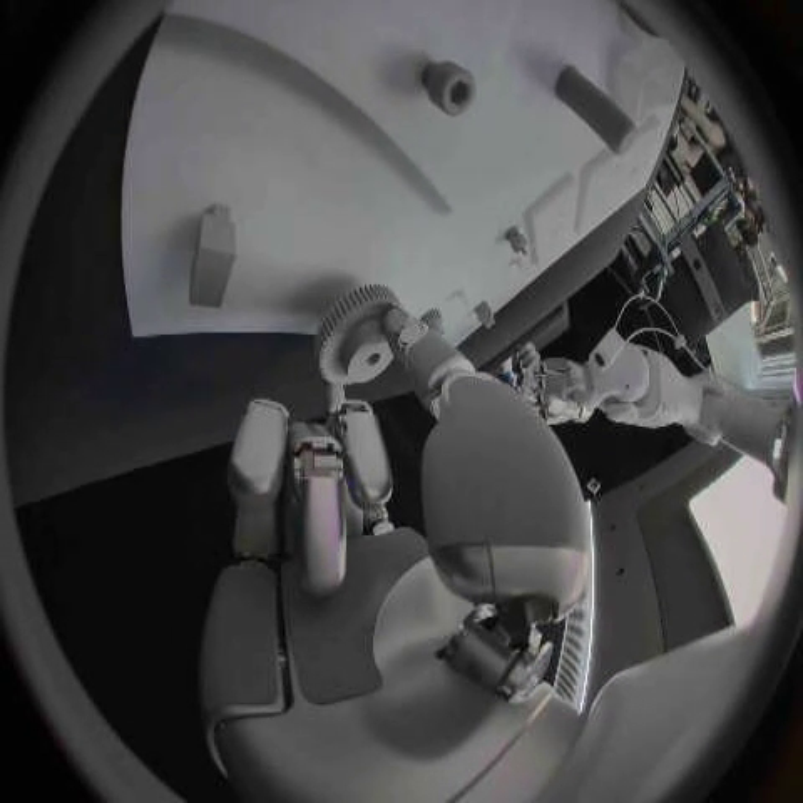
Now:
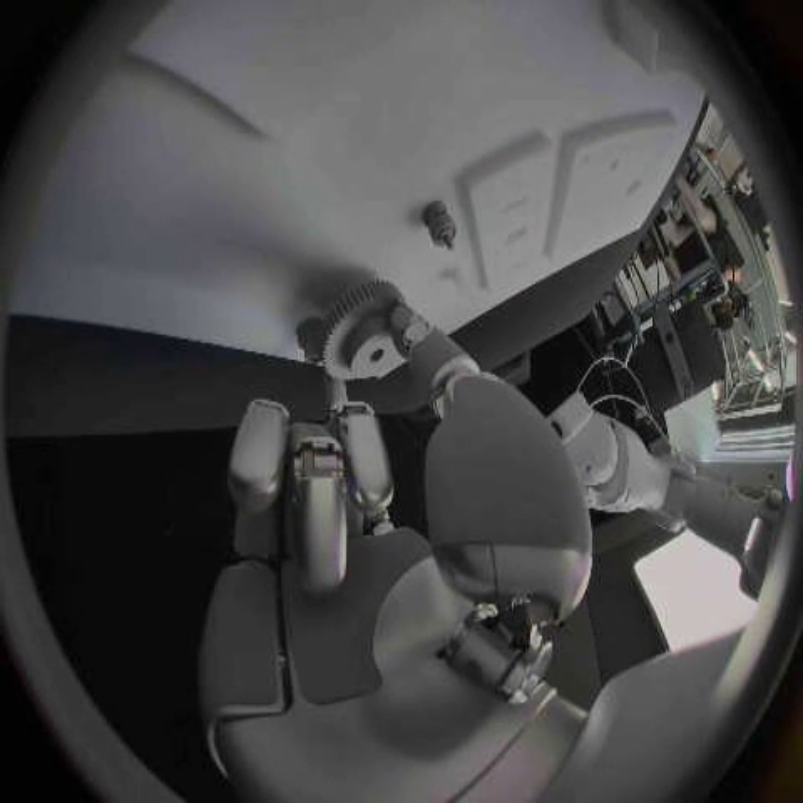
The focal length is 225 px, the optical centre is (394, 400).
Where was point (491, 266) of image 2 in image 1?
[540, 251]
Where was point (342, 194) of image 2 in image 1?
[470, 234]
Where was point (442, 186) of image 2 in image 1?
[517, 218]
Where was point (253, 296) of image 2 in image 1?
[405, 300]
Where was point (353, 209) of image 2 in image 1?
[473, 241]
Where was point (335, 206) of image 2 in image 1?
[465, 241]
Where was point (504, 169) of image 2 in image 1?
[551, 202]
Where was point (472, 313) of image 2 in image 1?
[525, 283]
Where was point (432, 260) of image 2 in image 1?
[506, 257]
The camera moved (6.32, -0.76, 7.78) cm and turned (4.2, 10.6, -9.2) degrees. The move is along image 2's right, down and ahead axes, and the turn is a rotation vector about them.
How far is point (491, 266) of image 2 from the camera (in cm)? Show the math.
Same point in image 1: (540, 251)
Lens distortion: too large to triangulate
Depth ≈ 15.2 cm
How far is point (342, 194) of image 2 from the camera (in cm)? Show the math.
Same point in image 1: (470, 234)
Lens distortion: too large to triangulate
Depth ≈ 7.9 cm
